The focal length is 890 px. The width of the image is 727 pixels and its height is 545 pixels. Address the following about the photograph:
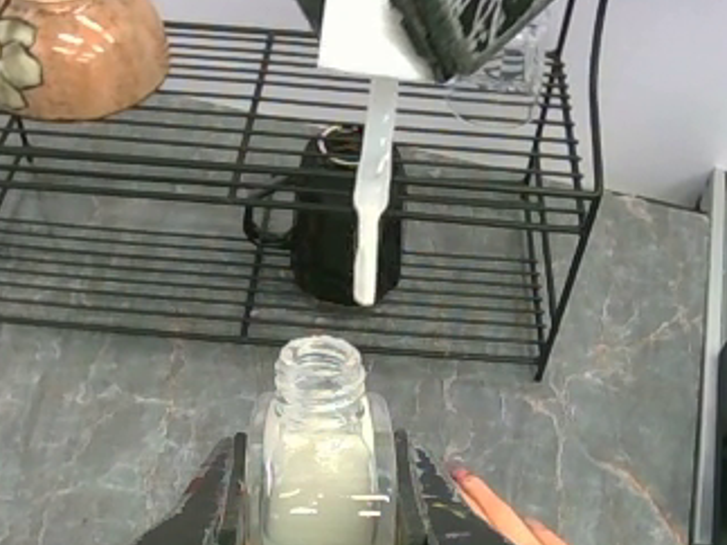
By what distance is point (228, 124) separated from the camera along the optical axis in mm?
808

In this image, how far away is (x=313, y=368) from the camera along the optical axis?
0.121m

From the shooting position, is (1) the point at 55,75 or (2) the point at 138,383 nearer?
(1) the point at 55,75

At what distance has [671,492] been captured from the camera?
568mm

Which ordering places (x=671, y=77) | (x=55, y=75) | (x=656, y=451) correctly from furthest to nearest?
(x=671, y=77) > (x=656, y=451) > (x=55, y=75)

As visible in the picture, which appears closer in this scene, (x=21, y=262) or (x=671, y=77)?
(x=21, y=262)

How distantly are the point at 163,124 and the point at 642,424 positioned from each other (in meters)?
0.486

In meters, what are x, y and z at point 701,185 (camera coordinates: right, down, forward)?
(0.307, -0.078, 0.820)

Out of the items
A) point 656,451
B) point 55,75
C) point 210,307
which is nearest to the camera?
point 55,75

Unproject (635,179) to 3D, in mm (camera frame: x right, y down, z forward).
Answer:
(252, -85, 833)

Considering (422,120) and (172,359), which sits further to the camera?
(422,120)

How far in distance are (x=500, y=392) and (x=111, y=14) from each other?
35.6 centimetres

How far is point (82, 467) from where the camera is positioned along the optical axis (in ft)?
1.812

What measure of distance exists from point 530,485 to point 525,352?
0.112 m

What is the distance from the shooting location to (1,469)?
54.7 cm

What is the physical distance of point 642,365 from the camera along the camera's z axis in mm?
640

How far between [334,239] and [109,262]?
0.189m

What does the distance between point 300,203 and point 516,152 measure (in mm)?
259

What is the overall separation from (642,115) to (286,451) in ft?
2.411

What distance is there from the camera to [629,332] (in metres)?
0.662

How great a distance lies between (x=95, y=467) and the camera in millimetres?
553

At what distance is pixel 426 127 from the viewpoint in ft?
2.658

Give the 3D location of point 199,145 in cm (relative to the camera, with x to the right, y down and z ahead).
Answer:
(-14.2, -10.9, 76.8)
